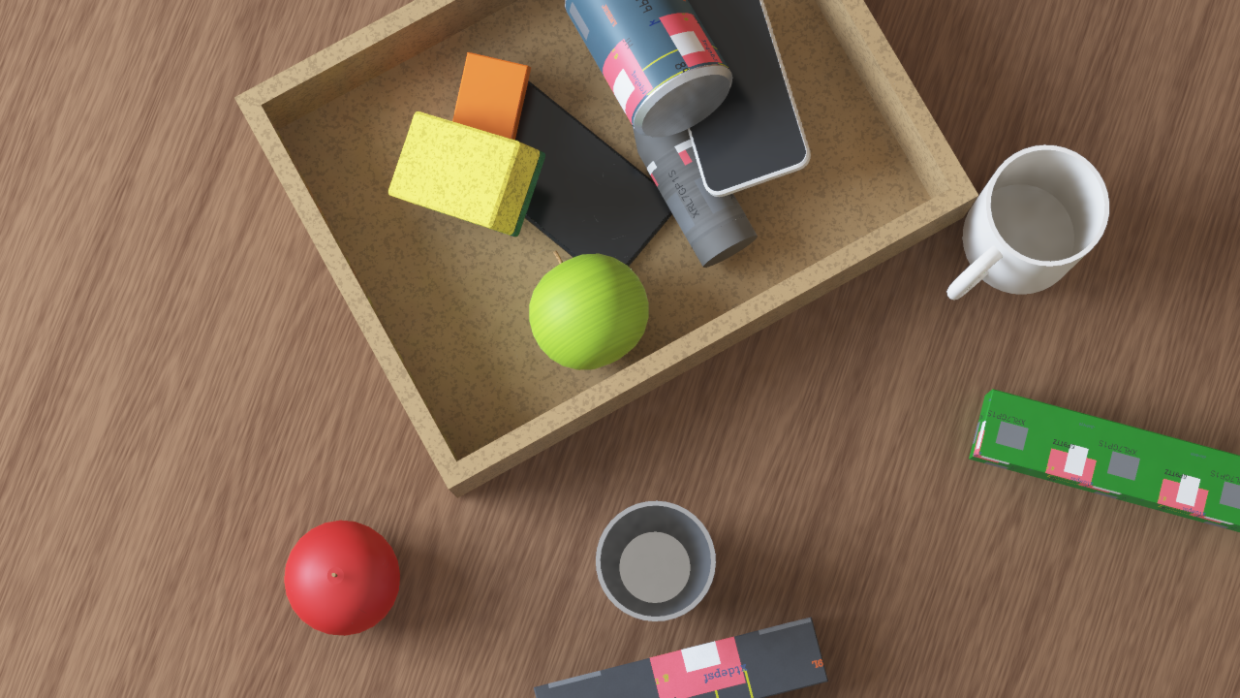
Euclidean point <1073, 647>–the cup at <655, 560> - 0.29 m
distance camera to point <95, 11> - 1.64 m
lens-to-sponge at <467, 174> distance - 1.54 m
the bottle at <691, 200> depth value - 1.58 m
